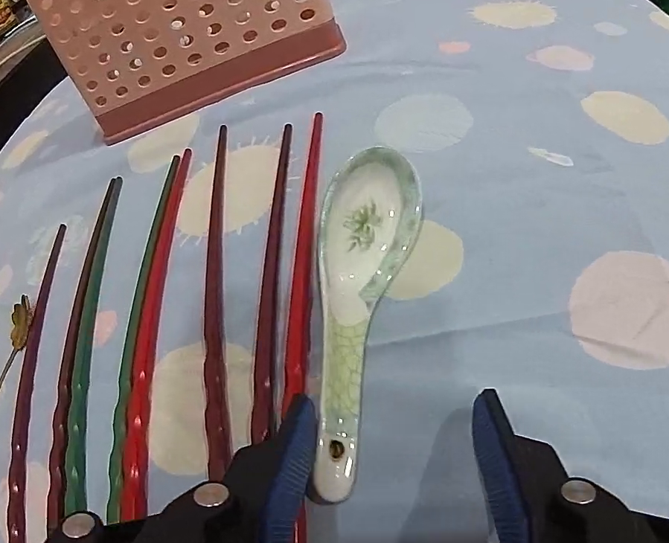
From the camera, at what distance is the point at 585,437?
4.30 inches

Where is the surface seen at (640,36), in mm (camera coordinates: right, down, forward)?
(204, -169, 237)

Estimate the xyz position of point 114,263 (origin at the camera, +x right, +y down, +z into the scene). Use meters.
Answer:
(-0.110, -0.005, 0.212)

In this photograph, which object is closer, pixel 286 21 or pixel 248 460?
pixel 248 460

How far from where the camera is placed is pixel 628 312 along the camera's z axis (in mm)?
128

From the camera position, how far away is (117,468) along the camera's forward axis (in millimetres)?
140

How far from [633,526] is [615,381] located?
0.226 ft

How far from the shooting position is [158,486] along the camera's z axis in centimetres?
13.5

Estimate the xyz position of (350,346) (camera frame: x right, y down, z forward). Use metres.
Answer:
(0.005, 0.024, 0.146)

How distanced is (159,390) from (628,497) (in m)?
0.159

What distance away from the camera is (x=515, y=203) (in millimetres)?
167

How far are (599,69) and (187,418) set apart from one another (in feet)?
0.888

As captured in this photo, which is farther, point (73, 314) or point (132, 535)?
point (73, 314)

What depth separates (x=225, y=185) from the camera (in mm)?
221

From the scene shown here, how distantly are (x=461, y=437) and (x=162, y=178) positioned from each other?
0.680ft

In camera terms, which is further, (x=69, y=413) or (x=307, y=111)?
(x=307, y=111)

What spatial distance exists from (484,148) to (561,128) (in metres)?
0.041

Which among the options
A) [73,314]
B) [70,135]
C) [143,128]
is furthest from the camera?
[70,135]

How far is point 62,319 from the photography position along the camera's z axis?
0.657 feet

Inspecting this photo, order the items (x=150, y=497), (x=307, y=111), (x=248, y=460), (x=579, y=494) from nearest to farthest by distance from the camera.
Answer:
1. (x=579, y=494)
2. (x=248, y=460)
3. (x=150, y=497)
4. (x=307, y=111)

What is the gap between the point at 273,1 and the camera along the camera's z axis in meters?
0.250

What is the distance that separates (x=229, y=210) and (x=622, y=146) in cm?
18.3

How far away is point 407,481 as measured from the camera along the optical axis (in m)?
0.118
